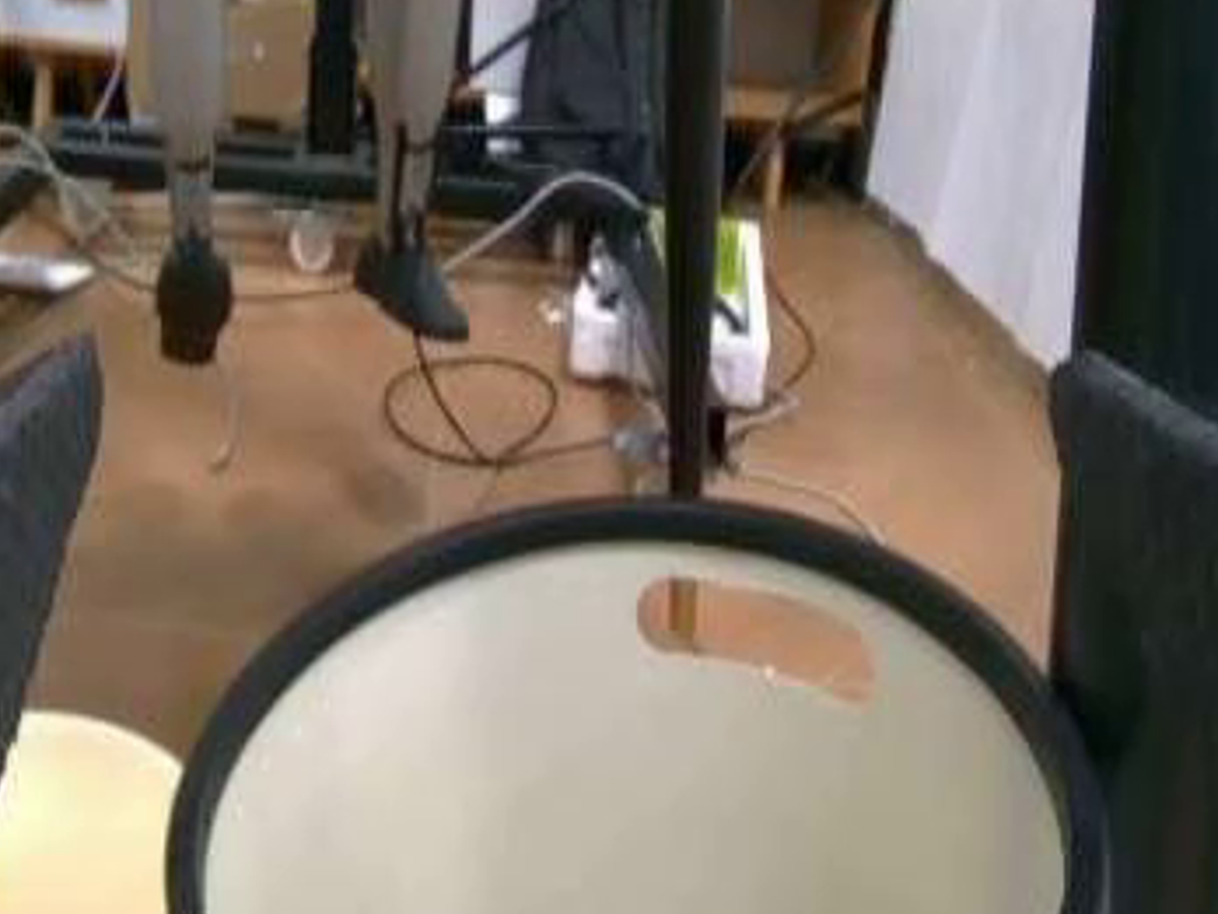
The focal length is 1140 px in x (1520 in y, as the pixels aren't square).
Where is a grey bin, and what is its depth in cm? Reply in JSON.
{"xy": [624, 856], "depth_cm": 42.4}
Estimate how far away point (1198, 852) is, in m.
0.28
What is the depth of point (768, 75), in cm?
232.9
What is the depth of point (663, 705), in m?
0.41
